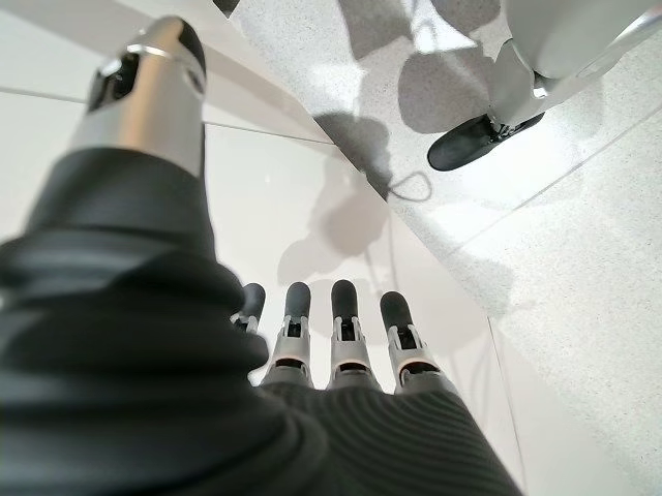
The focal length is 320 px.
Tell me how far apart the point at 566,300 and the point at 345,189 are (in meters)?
0.443

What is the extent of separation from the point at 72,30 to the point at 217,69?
178mm

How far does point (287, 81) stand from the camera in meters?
0.651

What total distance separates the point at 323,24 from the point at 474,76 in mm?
287

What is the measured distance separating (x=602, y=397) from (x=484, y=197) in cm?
38.4

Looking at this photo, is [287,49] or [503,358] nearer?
[503,358]

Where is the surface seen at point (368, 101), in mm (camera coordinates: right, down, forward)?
(111, -239, 611)

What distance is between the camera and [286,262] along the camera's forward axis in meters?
0.225

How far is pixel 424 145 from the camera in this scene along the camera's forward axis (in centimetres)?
59.7

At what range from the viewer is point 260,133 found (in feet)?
1.151

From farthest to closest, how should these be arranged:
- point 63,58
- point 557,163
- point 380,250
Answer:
point 557,163 > point 380,250 > point 63,58

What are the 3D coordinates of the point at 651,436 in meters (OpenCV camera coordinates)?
(0.559, 0.340, 0.538)

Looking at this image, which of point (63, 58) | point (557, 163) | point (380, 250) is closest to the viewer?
point (63, 58)

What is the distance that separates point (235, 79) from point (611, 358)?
0.731 meters

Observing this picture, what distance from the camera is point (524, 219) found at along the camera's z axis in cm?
57.1

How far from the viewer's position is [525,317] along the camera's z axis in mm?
590

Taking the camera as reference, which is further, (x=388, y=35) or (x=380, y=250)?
(x=388, y=35)

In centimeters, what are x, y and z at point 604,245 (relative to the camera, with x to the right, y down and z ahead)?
(47.7, 2.6, 54.0)

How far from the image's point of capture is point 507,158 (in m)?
0.564

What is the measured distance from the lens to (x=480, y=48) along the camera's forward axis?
21.29 inches

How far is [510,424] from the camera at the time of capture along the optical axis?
0.316 m

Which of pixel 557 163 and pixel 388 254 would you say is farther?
pixel 557 163

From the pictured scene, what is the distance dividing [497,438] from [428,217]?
1.320 feet
